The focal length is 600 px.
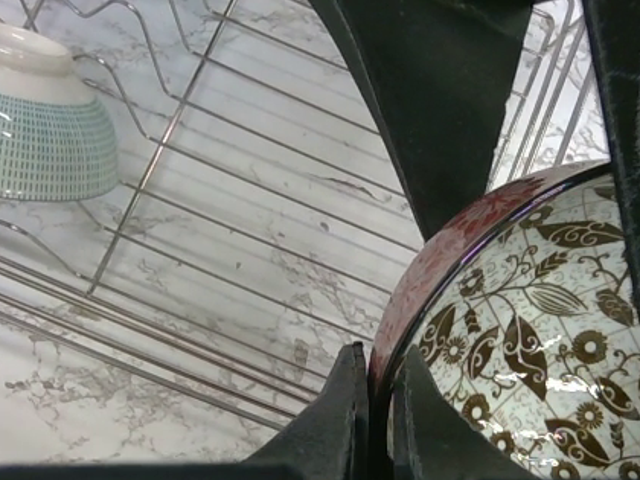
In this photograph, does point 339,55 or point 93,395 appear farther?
point 339,55

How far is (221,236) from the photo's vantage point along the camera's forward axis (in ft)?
1.28

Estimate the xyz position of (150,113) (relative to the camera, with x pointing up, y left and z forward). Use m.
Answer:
(0.081, 0.109, 0.409)

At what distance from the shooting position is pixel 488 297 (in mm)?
165

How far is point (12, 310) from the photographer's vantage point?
38.8 cm

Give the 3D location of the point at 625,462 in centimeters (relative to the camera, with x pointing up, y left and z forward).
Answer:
(-6.5, -8.9, 16.1)

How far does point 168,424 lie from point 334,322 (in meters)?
0.12

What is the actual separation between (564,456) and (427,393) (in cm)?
9.0

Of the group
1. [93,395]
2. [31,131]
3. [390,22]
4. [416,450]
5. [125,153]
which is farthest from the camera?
[125,153]

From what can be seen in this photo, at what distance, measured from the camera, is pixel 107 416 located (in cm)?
37.3

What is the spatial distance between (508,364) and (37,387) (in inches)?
12.27

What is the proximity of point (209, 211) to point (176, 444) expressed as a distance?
0.15 m

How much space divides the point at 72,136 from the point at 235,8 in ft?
0.56

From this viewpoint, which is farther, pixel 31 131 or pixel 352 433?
pixel 31 131

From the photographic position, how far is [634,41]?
0.08 metres

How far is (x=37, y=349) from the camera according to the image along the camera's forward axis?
1.257 ft

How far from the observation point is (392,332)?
0.11 meters

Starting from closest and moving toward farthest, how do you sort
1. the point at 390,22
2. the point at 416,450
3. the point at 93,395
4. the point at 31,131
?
the point at 416,450 < the point at 390,22 < the point at 31,131 < the point at 93,395

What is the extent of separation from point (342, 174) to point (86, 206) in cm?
16.3

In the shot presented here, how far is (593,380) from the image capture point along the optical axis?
17.0 cm

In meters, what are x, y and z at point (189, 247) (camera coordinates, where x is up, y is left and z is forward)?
(-0.005, 0.081, 0.390)

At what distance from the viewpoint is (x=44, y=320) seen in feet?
1.27

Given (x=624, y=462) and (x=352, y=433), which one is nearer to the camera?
(x=352, y=433)
